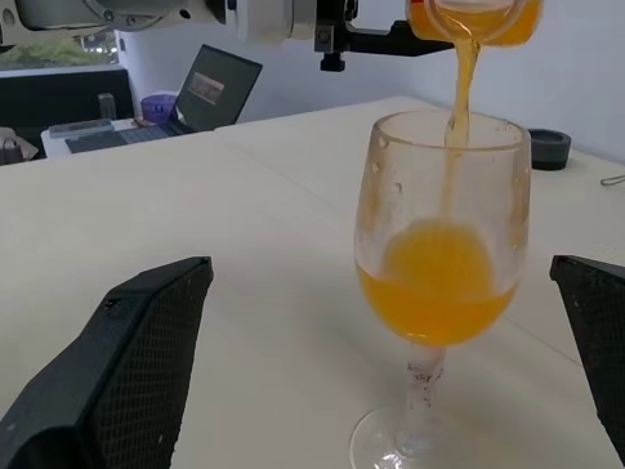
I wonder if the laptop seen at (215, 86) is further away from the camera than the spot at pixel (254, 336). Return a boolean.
True
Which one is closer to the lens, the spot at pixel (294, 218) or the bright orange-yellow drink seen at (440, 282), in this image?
The bright orange-yellow drink seen at (440, 282)
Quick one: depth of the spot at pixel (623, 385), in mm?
Roughly 78 millimeters
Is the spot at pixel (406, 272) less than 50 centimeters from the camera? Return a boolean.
True
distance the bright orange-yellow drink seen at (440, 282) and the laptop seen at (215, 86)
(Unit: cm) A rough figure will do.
Roughly 110 centimeters
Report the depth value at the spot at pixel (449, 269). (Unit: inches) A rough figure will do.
Roughly 7 inches
